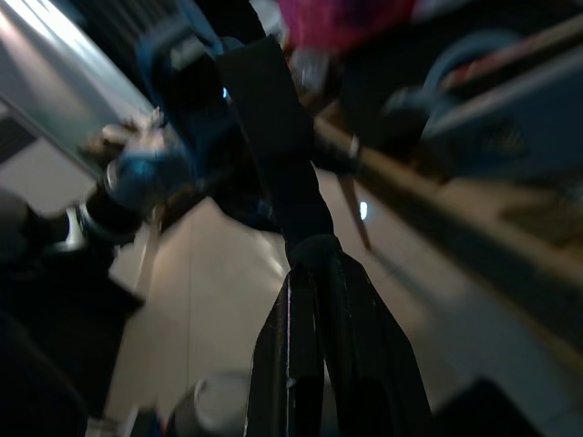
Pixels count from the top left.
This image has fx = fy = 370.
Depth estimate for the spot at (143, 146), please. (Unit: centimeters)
Close to 31.8 centimeters.
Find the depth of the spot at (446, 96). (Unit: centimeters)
It's about 23.7 centimeters away.
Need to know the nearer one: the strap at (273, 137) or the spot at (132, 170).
The strap at (273, 137), it seems.
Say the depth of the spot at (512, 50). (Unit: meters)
It's roughly 0.221 meters from the lens.
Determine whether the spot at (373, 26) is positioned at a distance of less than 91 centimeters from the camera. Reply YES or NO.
YES
